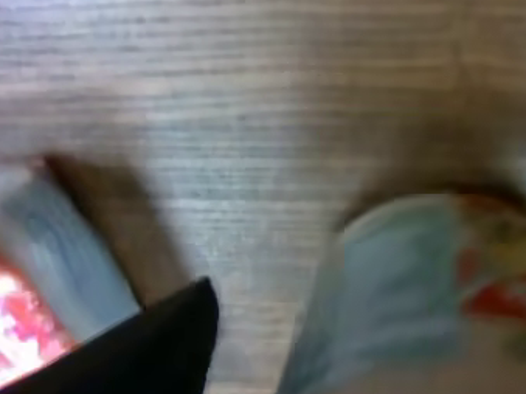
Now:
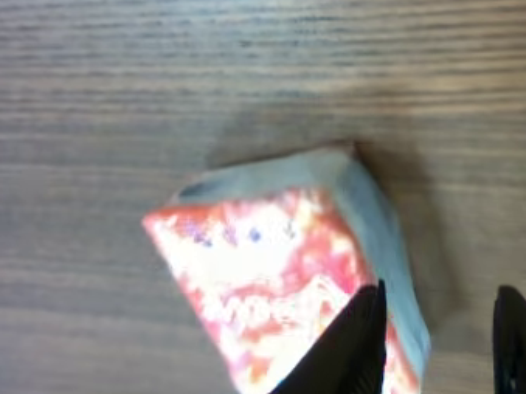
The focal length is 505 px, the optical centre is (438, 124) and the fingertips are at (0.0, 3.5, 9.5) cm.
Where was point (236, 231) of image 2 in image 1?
out of view
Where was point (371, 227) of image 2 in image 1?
[61, 256]
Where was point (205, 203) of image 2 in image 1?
out of view
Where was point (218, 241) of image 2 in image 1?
out of view
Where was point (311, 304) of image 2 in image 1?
out of view
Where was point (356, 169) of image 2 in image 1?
[42, 191]
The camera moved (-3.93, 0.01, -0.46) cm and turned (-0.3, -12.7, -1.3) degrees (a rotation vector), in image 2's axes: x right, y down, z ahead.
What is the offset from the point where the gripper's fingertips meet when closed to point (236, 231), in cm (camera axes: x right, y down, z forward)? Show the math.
In image 1: out of view, so can't triangulate
Estimated depth ≈ 12.0 cm
Right of the camera = (x - centre x) × depth / focal length = (236 - 438) × 12.0 / 505 = -4.8 cm
Down from the camera = (y - centre y) × depth / focal length = (231 - 124) × 12.0 / 505 = 2.5 cm
From the fingertips = (right, down, depth) - fingertips = (-4.8, 2.5, 12.0) - (0.0, 3.5, 9.5) = (-4.8, -1.0, 2.5) cm
Would closing now pinch that exact spot? no
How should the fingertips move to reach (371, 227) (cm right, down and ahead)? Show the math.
In image 1: (61, 256)
Lens distortion: small
With the camera's turn undone = (61, 256) rotated by (0.3, 12.7, 1.3) degrees = (211, 231)
Parallax in x = 211 - 371 = -160 px
Pixels from centre = 211 - 438 = -227 px
Depth = (focal length × move right - pixels from centre × move ahead) / parallax = (505 × (-3.93) - (-227) × (-0.46)) / (-160) = (-1984.65 - 104.42) / (-160) = -2089.07 / (-160) = 13.1 cm
Right of the camera = (x - centre x) × depth / focal length = (371 - 438) × 13.1 / 505 = -1.7 cm
Down from the camera = (y - centre y) × depth / focal length = (227 - 124) × 13.1 / 505 = 2.7 cm
From the fingertips = (right, down, depth) - fingertips = (-1.7, 2.7, 13.1) - (0.0, 3.5, 9.5) = (-1.7, -0.8, 3.6) cm
Would closing now pinch that exact spot? no
